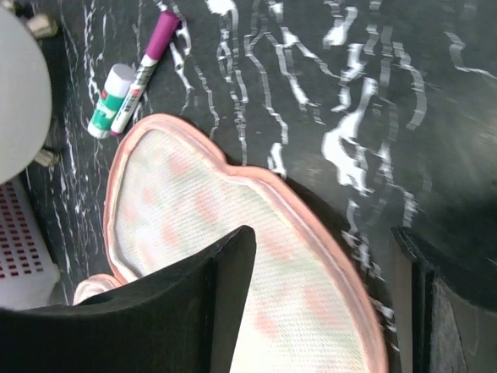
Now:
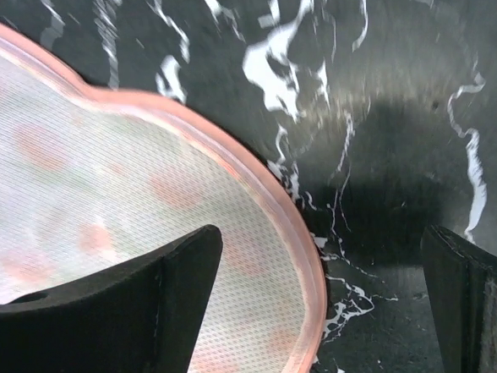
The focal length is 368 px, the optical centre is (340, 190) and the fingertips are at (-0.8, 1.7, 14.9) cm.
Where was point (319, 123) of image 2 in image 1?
[382, 199]
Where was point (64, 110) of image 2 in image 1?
[218, 181]
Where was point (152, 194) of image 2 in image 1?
[263, 246]
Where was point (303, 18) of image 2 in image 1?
[368, 102]
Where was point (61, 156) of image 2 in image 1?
[217, 214]
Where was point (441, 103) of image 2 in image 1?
out of view
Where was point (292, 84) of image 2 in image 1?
[359, 163]
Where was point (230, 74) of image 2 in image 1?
[314, 155]
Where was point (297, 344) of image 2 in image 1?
out of view
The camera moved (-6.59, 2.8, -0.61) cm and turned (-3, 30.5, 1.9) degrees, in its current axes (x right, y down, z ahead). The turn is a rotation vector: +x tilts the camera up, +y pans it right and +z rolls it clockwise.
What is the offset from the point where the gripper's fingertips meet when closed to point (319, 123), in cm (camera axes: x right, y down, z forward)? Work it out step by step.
Same point in image 1: (382, 199)
Lens distortion: small
With the camera's turn undone = (382, 199) rotated by (3, -30.5, -1.9) degrees = (176, 181)
Shift in x = 176 - 319 = -143 px
Pixels from centre = 176 - 340 = -164 px
Depth = (focal length * move right - pixels from centre * move ahead) / shift = (368 * (-6.59) - (-164) * (-0.61)) / (-143) = (-2425.12 - 100.04) / (-143) = -2525.16 / (-143) = 17.7 cm
Right of the camera = (x - centre x) * depth / focal length = (319 - 340) * 17.7 / 368 = -1.0 cm
Down from the camera = (y - centre y) * depth / focal length = (123 - 190) * 17.7 / 368 = -3.2 cm
From the fingertips = (right, down, depth) - fingertips = (-1.0, -3.2, 17.7) - (-0.8, 1.7, 14.9) = (-0.2, -4.9, 2.8) cm
Would the fingertips close on that exact spot? no
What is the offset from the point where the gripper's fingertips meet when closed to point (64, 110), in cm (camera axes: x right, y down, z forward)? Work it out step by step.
Same point in image 1: (218, 181)
Lens distortion: small
With the camera's turn undone = (218, 181) rotated by (3, -30.5, -1.9) degrees = (-83, 163)
Shift in x = -83 - 64 = -147 px
Pixels from centre = -83 - 340 = -423 px
Depth = (focal length * move right - pixels from centre * move ahead) / shift = (368 * (-6.59) - (-423) * (-0.61)) / (-147) = (-2425.12 - 258.03) / (-147) = -2683.15 / (-147) = 18.3 cm
Right of the camera: about -13.9 cm
Down from the camera: about -4.1 cm
From the fingertips = (right, down, depth) - fingertips = (-13.9, -4.1, 18.3) - (-0.8, 1.7, 14.9) = (-13.1, -5.8, 3.4) cm
Would the fingertips close on that exact spot? no
